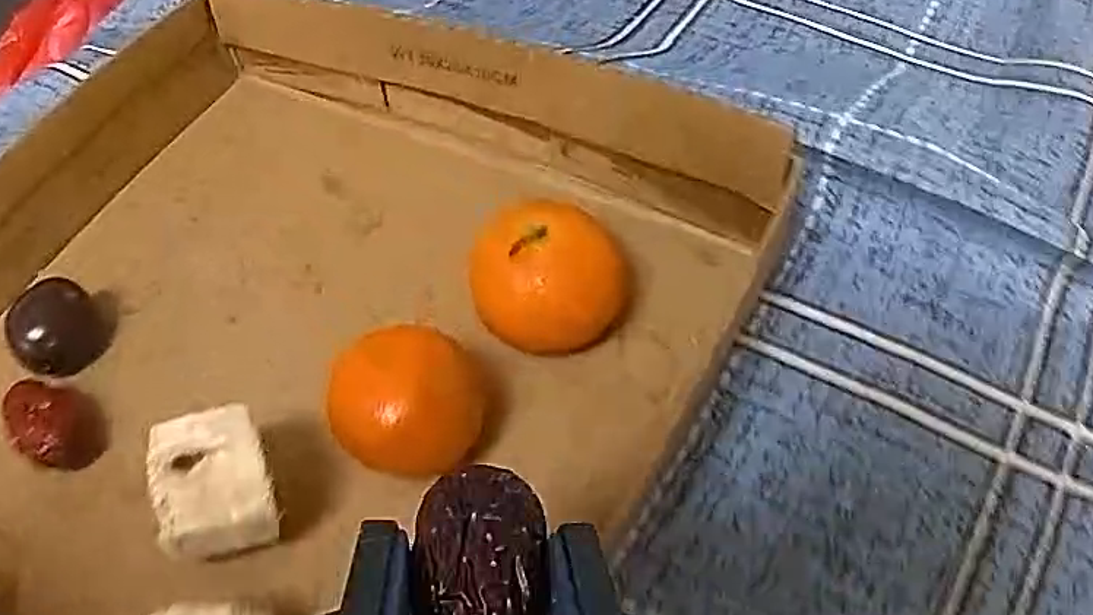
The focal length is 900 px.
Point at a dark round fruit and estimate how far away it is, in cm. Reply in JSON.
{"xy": [481, 587], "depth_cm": 11.0}
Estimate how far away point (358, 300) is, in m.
0.23
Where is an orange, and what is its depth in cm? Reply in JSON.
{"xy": [408, 390], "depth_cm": 18.1}
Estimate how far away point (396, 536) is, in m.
0.11
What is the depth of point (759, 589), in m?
0.17
